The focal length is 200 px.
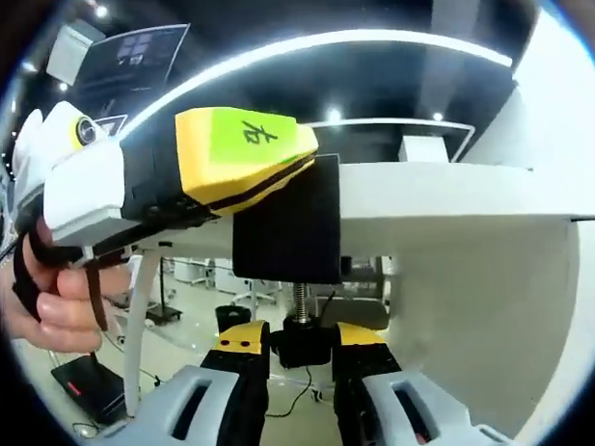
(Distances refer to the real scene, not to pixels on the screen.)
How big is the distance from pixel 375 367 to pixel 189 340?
1698 mm

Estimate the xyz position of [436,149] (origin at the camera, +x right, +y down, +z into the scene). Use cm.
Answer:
(231.1, -124.4, 268.4)

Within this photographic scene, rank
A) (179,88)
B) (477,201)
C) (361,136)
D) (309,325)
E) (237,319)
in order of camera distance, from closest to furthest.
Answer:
(477,201), (309,325), (237,319), (179,88), (361,136)

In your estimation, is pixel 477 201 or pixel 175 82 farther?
pixel 175 82

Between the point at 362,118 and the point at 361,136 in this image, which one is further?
the point at 361,136

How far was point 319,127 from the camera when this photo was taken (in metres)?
3.282

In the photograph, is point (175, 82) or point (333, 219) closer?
point (333, 219)

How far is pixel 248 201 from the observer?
0.270ft

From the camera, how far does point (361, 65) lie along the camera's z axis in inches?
77.70

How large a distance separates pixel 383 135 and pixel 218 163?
3951 millimetres

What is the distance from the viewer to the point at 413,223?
0.083 metres

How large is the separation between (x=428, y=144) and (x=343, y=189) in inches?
145.18

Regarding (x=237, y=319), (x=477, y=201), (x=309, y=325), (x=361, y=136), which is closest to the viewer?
(x=477, y=201)

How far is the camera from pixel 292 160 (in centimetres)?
6.7

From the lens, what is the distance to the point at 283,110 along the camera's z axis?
9.802ft

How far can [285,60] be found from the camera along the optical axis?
6.591 feet

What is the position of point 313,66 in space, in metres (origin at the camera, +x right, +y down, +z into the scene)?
(0.192, -2.058, 2.104)

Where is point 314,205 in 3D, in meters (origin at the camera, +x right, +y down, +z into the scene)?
(0.007, -0.007, 0.081)

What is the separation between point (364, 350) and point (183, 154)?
0.095m

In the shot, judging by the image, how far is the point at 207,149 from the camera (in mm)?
49

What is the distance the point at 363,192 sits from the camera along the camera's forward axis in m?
0.079

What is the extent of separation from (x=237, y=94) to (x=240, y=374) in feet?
11.055

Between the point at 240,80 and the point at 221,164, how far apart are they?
3145 mm
